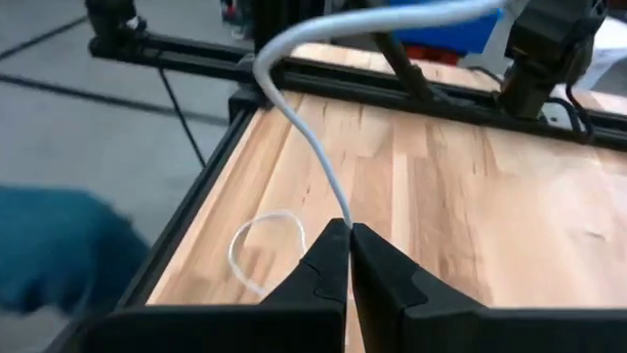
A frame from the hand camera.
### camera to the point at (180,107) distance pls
I'd estimate 171.6cm.

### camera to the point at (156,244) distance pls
I'd estimate 28.5cm.

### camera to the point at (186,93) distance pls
I'd estimate 180.5cm.

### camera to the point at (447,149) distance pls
I'd estimate 41.8cm.

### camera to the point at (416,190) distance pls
I'd estimate 36.0cm.

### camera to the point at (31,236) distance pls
I'd estimate 36.7cm.

